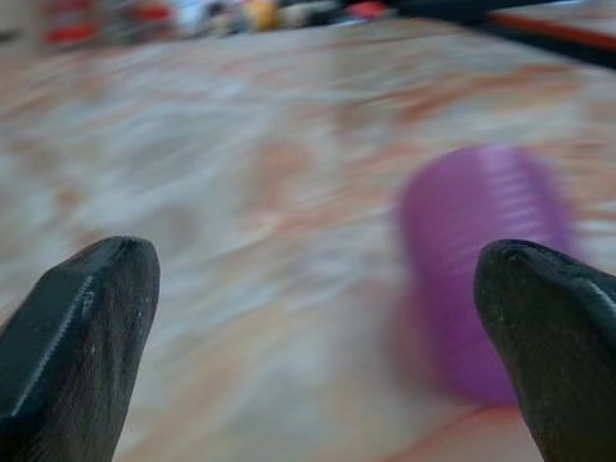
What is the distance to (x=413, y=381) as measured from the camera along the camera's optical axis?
0.21 meters

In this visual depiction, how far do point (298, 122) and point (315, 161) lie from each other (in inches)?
3.40

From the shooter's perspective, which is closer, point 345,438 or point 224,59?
point 345,438

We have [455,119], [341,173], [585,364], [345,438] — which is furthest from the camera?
[455,119]

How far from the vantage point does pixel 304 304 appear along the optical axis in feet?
0.82

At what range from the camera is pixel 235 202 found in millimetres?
337

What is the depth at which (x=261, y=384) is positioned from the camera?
0.677ft

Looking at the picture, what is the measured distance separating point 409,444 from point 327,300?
8.4cm

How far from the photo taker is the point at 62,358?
59mm

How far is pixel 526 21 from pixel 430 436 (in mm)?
903

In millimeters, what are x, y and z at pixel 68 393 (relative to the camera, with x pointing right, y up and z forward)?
(-28, -19, 59)

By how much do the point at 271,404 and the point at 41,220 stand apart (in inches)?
8.22

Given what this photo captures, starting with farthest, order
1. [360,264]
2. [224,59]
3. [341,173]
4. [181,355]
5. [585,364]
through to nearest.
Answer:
1. [224,59]
2. [341,173]
3. [360,264]
4. [181,355]
5. [585,364]

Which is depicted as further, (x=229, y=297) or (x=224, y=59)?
(x=224, y=59)

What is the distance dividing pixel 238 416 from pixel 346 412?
4.0cm

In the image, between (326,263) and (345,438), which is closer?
(345,438)

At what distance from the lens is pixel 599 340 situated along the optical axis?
0.07 meters

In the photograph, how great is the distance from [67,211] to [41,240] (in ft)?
0.11

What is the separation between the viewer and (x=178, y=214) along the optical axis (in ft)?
1.06

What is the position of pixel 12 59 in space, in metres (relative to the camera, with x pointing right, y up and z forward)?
(-0.467, 0.270, 0.796)

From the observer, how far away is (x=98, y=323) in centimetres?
6.8

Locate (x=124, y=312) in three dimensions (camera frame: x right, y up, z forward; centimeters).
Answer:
(-2.9, -1.3, 8.1)

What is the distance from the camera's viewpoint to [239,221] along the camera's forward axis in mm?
316
